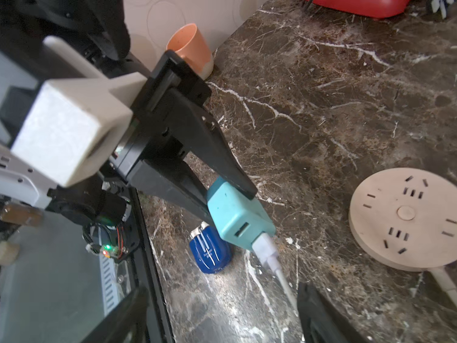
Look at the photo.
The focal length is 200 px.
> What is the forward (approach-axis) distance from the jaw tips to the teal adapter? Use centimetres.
approx. 4.2 cm
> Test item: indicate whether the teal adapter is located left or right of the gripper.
right
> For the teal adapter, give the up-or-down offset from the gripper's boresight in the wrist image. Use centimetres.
up 1.2 cm
